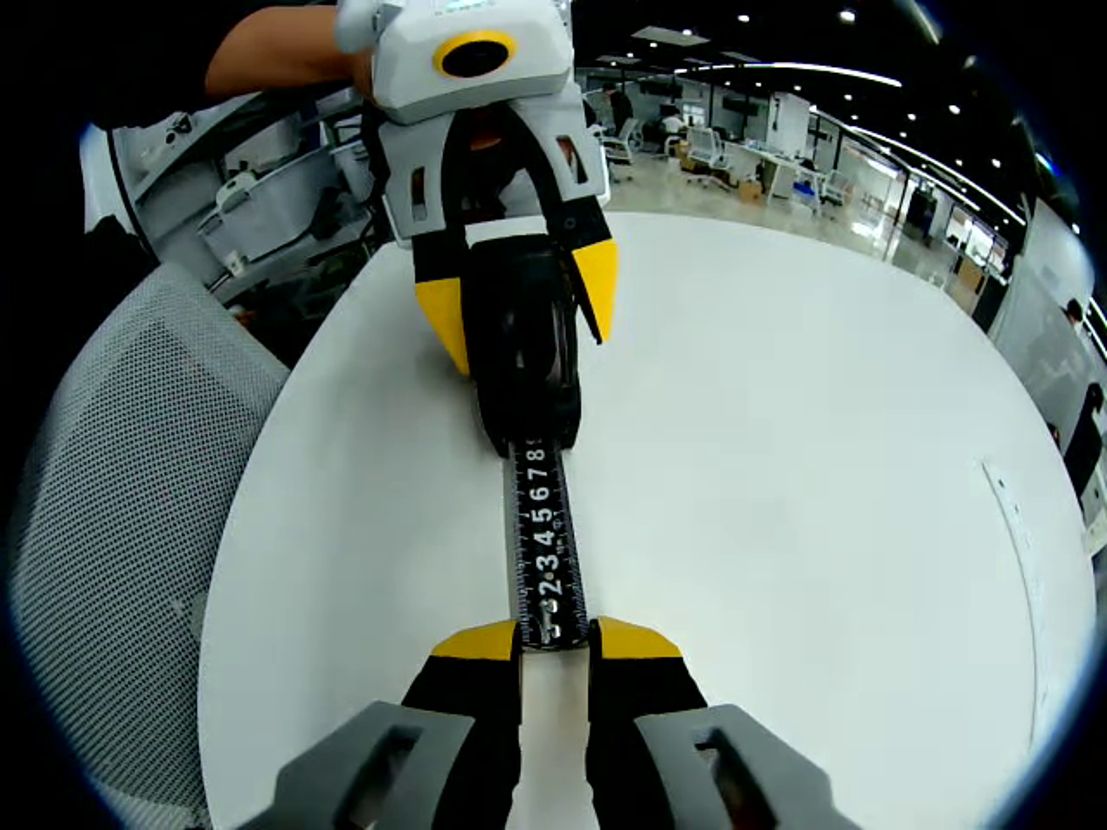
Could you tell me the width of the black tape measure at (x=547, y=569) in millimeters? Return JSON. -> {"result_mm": 22}
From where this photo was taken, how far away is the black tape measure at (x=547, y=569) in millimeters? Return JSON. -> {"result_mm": 126}
